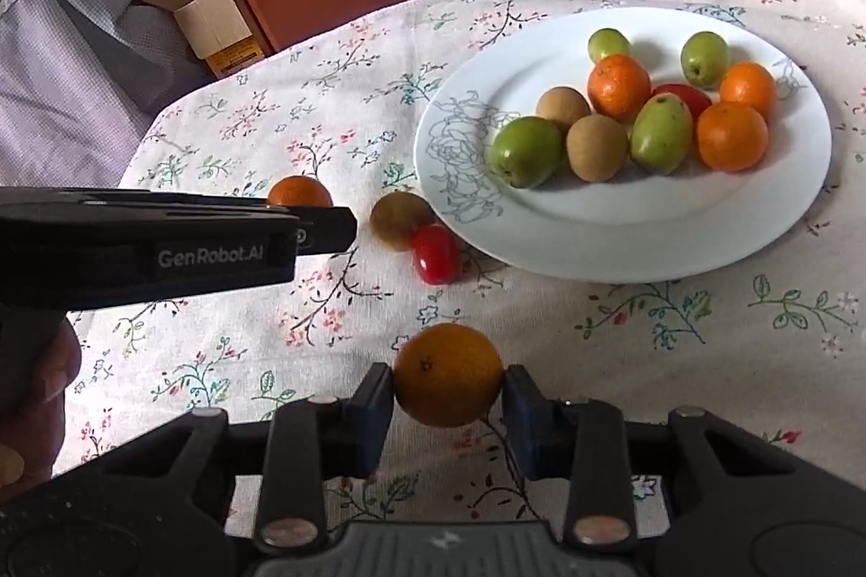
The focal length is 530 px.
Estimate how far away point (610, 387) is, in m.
0.172
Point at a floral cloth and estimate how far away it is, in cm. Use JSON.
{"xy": [864, 343], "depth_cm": 14.4}
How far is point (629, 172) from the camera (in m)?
0.224
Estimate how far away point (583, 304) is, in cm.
19.6
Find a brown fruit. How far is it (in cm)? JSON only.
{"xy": [595, 140], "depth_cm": 21.4}
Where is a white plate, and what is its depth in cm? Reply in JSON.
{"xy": [635, 227], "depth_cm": 20.3}
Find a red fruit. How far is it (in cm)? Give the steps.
Position in the image: (434, 243)
Edge pixels: (433, 223), (439, 285)
Apparent size = √((439 − 433)² + (285 − 223)²) = 62 px
True size ≈ 2.7 cm
Distance = focal length × true size / apparent size = 530 × 2.7 / 62 = 23.1 cm
